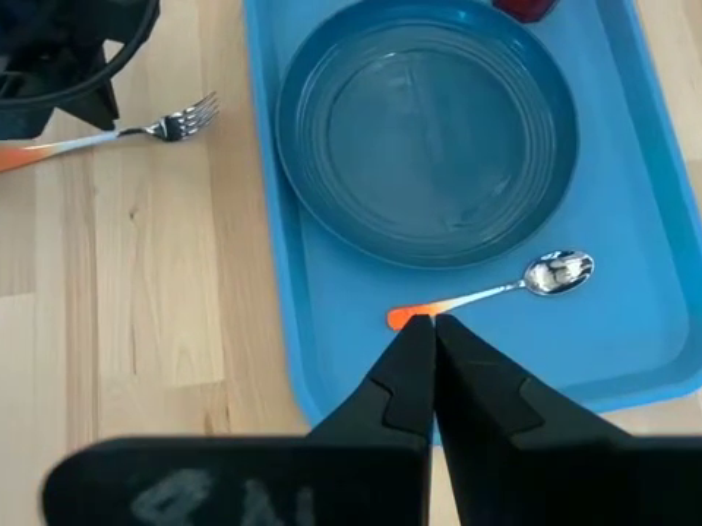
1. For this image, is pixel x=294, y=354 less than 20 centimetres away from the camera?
no
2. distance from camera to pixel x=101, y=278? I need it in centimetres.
roughly 38.4 centimetres
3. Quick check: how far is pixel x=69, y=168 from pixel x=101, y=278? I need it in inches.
roughly 3.9 inches
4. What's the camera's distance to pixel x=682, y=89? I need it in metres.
roughly 0.428 metres
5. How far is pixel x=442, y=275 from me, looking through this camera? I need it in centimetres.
roughly 38.7 centimetres
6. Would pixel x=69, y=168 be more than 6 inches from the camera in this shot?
yes
